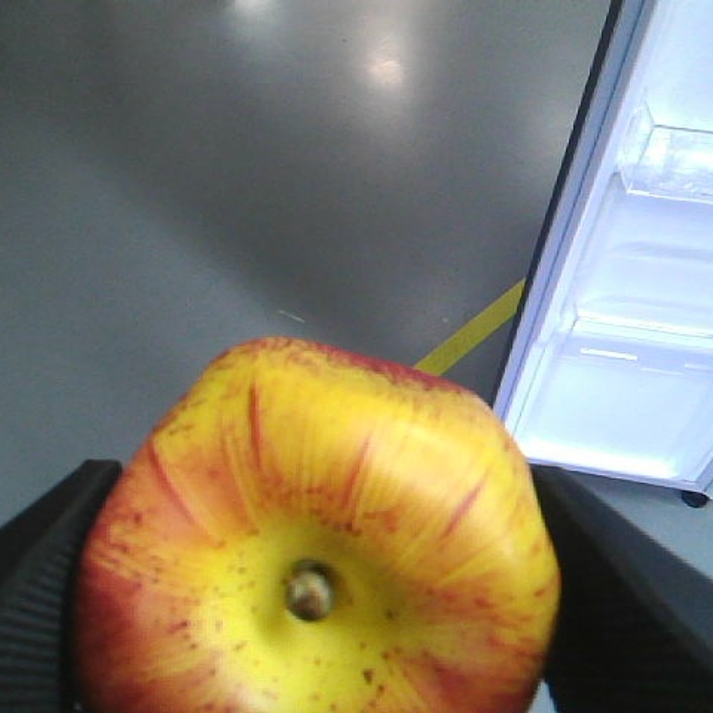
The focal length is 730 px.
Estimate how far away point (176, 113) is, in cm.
218.2
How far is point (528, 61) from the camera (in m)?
2.470
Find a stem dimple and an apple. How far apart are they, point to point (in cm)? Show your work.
Stem dimple: pixel (309, 591), depth ≈ 9.9 cm
Apple: pixel (312, 474), depth ≈ 9.6 cm
Offset in the image plane ≈ 1.6 cm
Depth offset = 9.9 - 9.6 = 0.3 cm
Total distance = sqrt(offset in the image plane^2 + depth offset^2) = sqrt(1.6^2 + 0.3^2) = 1.6 cm
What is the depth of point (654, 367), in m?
1.021
